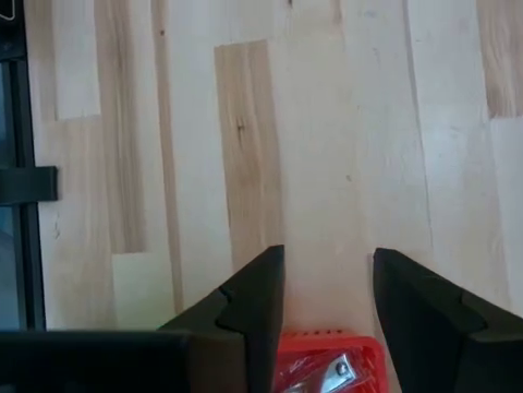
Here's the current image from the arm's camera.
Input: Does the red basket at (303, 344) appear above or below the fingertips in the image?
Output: below
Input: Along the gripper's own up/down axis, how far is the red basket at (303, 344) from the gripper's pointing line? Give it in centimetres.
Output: down by 7.8 cm
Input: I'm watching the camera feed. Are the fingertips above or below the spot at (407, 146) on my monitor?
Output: below
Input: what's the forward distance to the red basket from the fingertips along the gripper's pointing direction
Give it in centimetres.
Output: roughly 4.7 cm
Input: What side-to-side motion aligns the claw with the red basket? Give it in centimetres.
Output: left by 0.7 cm
